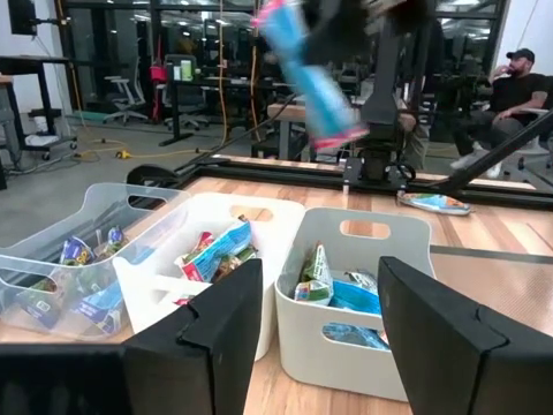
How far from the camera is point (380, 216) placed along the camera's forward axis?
16.43 inches

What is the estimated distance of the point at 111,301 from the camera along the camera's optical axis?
320mm

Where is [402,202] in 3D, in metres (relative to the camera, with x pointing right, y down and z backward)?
(0.229, -0.009, -0.667)

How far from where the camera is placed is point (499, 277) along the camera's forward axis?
444mm

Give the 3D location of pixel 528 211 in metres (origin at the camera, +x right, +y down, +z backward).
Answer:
(0.457, 0.007, -0.655)

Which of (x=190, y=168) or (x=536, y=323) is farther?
(x=190, y=168)

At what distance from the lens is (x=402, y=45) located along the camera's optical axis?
640mm

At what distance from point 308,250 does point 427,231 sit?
5.24 inches

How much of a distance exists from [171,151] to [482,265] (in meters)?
3.471

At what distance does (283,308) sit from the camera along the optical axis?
0.267 m

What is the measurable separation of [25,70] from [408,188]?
3592 millimetres

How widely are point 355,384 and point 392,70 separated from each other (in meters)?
0.546

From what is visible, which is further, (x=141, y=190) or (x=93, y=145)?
(x=93, y=145)

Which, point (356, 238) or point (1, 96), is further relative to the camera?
point (1, 96)

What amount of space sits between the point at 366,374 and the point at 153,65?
4.095 meters

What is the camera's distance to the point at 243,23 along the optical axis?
364.4cm

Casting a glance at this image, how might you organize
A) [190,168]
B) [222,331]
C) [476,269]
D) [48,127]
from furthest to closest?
[48,127] → [190,168] → [476,269] → [222,331]

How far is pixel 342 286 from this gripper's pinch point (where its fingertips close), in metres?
0.262

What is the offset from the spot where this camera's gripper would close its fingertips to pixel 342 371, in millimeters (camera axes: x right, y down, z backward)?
(34, 100, -160)

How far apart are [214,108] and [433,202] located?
11.899 ft

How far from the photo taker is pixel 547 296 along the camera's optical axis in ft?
1.336

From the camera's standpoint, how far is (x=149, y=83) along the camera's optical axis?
409.3 cm

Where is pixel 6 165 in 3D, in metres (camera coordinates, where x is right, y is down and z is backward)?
(-2.338, -0.363, -3.292)

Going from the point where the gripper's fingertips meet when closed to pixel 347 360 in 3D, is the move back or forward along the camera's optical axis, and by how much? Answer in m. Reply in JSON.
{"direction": "forward", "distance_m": 0.154}

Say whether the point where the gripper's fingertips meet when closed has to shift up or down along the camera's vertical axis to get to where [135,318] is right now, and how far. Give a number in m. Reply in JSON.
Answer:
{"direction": "down", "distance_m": 0.071}

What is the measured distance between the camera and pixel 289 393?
27.9 cm

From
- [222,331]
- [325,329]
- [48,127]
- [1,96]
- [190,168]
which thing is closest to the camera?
[222,331]
